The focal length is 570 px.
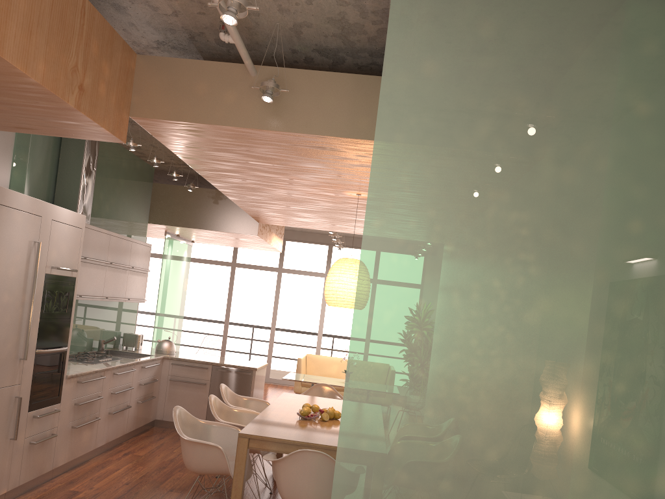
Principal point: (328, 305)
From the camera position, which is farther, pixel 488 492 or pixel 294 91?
pixel 294 91

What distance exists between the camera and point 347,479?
2453 millimetres

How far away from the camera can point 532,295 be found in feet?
7.91

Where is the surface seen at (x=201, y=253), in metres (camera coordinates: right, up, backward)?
(-2.75, 1.12, -12.44)

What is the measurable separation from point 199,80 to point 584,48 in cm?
226

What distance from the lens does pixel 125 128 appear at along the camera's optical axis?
3612 mm

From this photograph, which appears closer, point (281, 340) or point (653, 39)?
point (653, 39)

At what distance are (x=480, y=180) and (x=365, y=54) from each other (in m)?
1.73

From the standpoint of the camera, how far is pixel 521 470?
240 cm

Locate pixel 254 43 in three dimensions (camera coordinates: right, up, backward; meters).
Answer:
(-0.48, 1.71, -3.75)

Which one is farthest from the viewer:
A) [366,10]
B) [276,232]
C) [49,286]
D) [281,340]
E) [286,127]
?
[281,340]

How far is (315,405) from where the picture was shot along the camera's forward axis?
5.02m

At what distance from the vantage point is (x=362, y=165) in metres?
4.14

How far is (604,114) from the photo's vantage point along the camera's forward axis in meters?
2.40

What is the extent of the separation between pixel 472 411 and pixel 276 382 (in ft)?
33.0

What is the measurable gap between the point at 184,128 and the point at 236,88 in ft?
1.48

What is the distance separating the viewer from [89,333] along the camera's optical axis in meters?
6.72

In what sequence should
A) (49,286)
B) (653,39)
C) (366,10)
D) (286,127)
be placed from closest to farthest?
(653,39)
(366,10)
(286,127)
(49,286)

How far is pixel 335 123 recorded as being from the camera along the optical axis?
3544mm

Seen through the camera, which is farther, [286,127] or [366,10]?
[286,127]

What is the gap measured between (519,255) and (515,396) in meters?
0.59

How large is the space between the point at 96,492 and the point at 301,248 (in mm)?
8159

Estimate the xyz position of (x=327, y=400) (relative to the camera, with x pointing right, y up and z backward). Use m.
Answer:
(-0.01, -0.97, -5.82)
